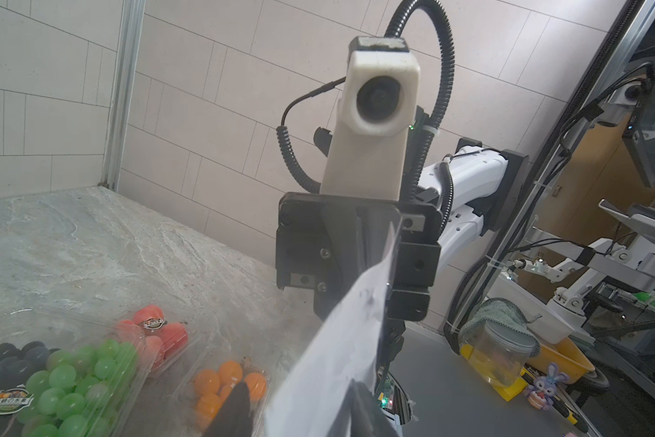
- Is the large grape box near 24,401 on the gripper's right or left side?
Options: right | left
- left
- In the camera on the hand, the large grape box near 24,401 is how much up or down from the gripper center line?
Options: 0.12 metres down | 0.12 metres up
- 0.12 metres down
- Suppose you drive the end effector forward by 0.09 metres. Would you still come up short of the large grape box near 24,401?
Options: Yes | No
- No
